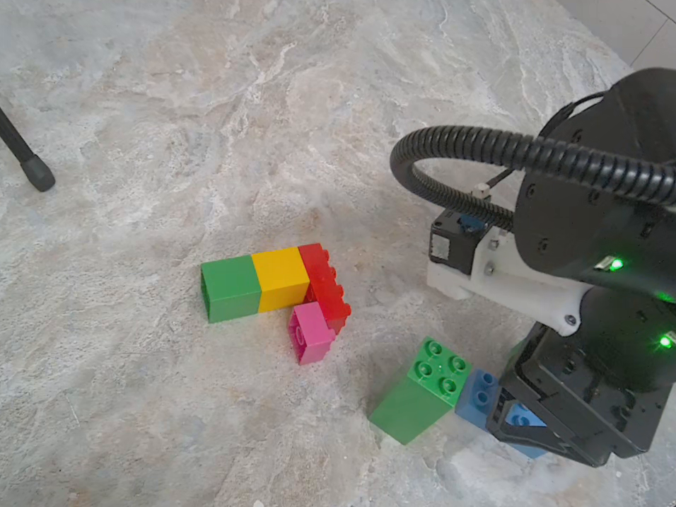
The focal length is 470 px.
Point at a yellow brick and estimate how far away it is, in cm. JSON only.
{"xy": [279, 266], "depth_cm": 35.1}
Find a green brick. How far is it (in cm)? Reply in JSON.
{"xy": [232, 290], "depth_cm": 33.6}
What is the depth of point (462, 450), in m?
0.33
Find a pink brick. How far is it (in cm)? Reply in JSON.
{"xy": [312, 334], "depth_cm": 32.9}
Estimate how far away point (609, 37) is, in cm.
68.4
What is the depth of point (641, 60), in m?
0.66
